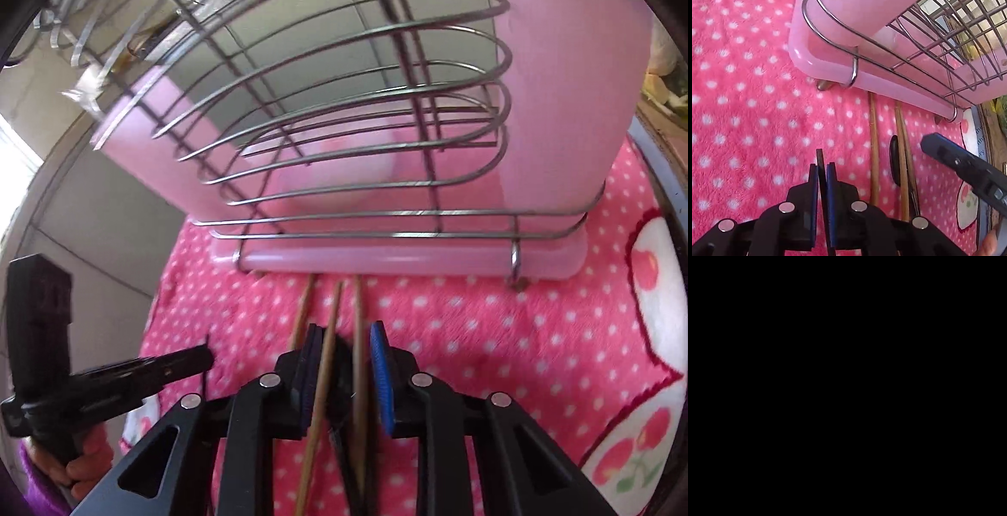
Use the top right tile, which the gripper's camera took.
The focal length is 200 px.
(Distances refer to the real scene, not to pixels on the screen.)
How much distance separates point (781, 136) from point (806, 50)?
0.211ft

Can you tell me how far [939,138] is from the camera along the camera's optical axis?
162 mm

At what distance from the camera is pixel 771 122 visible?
13.2 cm

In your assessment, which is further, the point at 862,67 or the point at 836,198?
the point at 862,67

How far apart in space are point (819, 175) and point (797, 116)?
51 mm

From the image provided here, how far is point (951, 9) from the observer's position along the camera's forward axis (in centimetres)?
9.8

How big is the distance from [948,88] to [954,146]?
0.076m

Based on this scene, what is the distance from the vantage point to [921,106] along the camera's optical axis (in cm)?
20.7

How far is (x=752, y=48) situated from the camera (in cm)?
13.4

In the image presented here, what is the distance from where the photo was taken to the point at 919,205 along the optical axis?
0.208 meters

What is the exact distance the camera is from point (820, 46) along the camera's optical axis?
0.433ft

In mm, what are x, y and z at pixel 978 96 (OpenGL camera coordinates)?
(174, 39, -219)

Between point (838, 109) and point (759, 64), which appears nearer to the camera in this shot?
point (759, 64)

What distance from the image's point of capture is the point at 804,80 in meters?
0.159

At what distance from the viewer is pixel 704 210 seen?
0.088m

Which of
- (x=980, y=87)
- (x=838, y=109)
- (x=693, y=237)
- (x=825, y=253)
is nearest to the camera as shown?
(x=693, y=237)

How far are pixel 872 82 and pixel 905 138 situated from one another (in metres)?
0.079

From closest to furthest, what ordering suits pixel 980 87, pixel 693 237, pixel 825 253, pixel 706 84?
pixel 693 237 < pixel 706 84 < pixel 825 253 < pixel 980 87

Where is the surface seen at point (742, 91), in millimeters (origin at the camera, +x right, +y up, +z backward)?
(-76, 26, -123)

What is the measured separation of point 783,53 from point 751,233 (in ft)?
0.451

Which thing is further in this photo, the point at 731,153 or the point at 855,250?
the point at 855,250

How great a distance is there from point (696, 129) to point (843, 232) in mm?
107

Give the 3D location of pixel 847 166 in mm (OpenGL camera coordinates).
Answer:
(-1, -32, -161)
